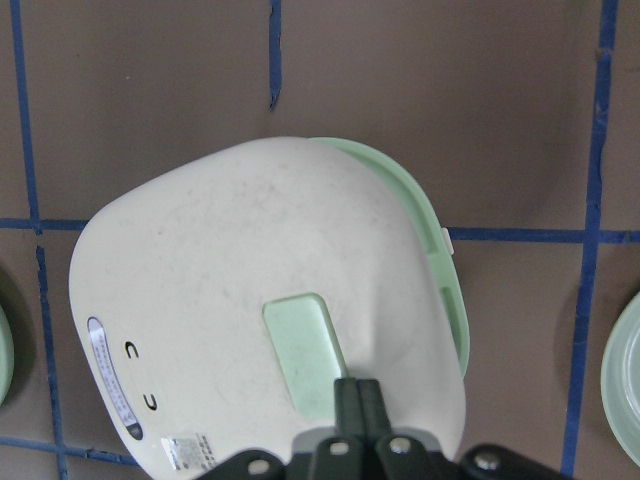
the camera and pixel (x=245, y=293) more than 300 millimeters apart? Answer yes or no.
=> no
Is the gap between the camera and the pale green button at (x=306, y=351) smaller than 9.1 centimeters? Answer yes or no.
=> no
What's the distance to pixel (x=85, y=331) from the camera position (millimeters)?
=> 245 millimeters or so.
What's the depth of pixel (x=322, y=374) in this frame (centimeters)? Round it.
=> 18 centimeters, roughly.
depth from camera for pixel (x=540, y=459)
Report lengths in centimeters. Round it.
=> About 38 centimeters from the camera.
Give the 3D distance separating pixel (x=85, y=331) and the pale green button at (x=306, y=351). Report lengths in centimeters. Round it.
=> It's about 13 centimeters.
